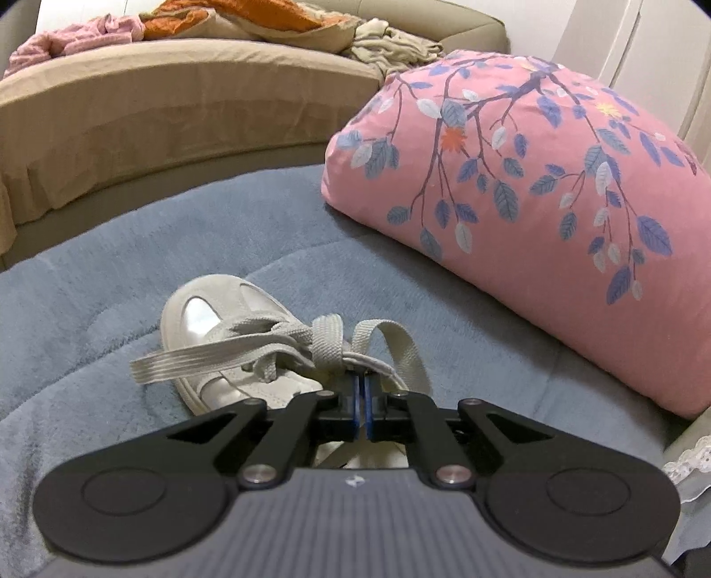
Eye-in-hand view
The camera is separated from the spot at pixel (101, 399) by 17.2 centimetres.
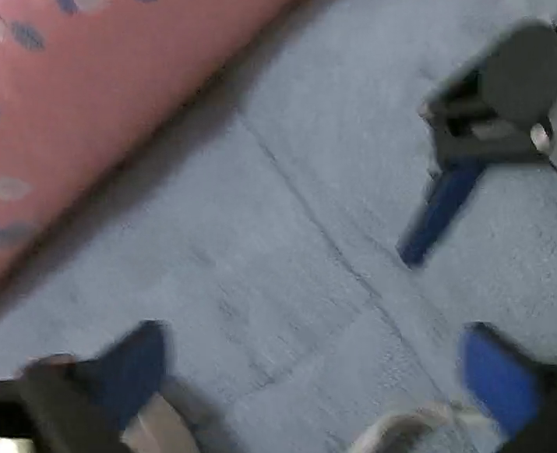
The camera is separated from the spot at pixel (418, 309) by 24.9 centimetres.
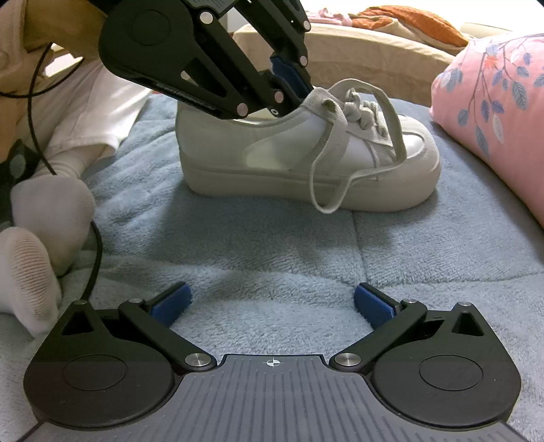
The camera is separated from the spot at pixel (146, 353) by 5.2 centimetres.
